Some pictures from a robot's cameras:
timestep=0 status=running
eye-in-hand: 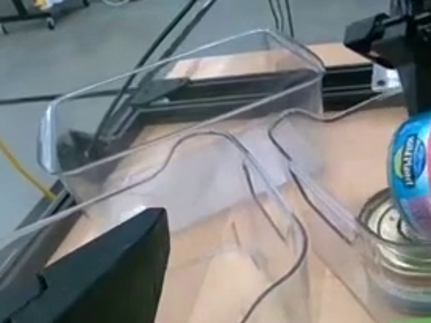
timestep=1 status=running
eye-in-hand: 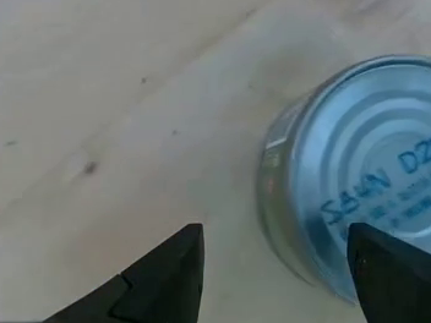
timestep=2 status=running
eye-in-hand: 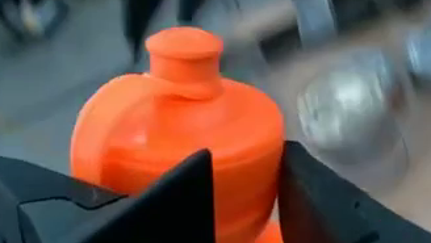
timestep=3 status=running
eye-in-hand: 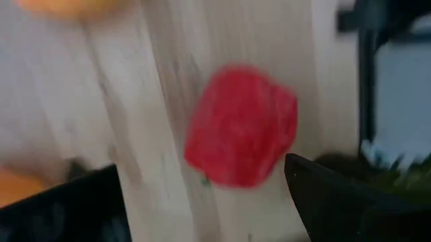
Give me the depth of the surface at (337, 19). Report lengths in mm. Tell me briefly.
About 202 mm.

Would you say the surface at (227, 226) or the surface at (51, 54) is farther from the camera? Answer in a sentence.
The surface at (227, 226) is further.

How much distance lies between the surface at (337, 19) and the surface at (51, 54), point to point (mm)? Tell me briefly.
About 248 mm apart.

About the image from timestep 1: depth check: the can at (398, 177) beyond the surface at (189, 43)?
No

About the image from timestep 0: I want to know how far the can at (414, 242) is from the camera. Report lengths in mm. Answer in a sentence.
It's about 291 mm away.

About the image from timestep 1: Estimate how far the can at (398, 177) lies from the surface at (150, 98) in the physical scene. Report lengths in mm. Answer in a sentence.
The distance is about 89 mm.

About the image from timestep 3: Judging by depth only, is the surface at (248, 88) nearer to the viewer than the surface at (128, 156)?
Yes

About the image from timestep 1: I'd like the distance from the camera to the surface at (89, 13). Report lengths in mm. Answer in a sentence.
It's roughly 146 mm from the lens.

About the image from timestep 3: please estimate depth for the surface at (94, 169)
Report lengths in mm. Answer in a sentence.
That's 191 mm.

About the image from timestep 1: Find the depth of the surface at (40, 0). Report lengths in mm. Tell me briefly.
Close to 144 mm.

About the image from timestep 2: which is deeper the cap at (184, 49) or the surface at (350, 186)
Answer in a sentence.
The more distant is the cap at (184, 49).

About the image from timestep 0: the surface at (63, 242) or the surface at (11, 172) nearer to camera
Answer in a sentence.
That's the surface at (63, 242).

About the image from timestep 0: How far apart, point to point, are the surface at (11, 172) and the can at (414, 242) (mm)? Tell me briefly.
Roughly 2375 mm.

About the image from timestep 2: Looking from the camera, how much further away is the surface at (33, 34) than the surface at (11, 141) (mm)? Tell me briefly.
1127 mm behind.

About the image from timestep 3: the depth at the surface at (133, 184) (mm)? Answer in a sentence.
The depth is 200 mm.

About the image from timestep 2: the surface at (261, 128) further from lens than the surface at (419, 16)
No

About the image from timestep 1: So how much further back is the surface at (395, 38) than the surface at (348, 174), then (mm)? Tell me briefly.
Just about 45 mm.

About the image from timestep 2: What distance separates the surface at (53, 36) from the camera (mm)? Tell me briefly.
Close to 4120 mm.

